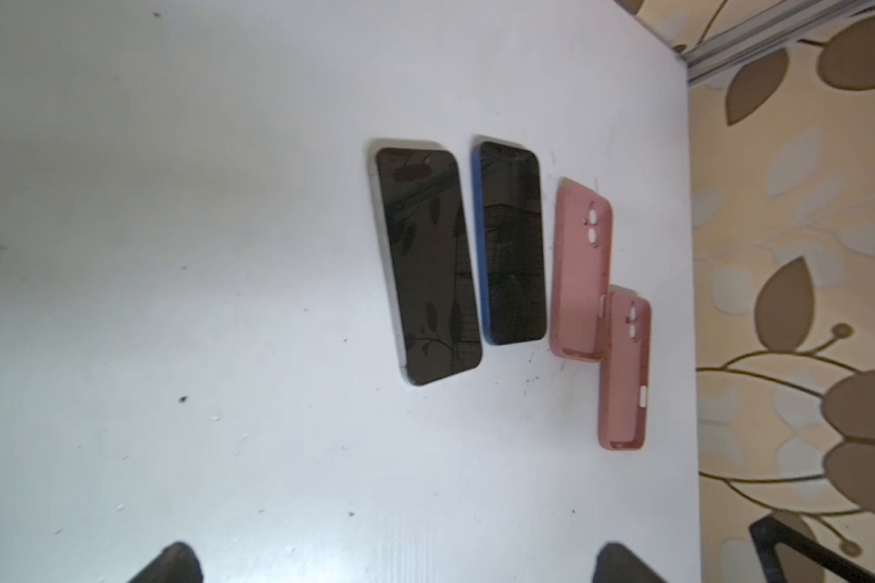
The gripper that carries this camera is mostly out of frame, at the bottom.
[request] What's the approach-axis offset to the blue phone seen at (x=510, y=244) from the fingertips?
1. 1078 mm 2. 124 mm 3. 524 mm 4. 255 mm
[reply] 4
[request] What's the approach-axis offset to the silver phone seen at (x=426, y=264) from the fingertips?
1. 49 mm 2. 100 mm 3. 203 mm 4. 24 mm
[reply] 3
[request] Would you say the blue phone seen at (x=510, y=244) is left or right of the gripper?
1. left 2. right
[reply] 2
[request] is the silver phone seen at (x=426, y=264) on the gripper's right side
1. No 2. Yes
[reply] 2
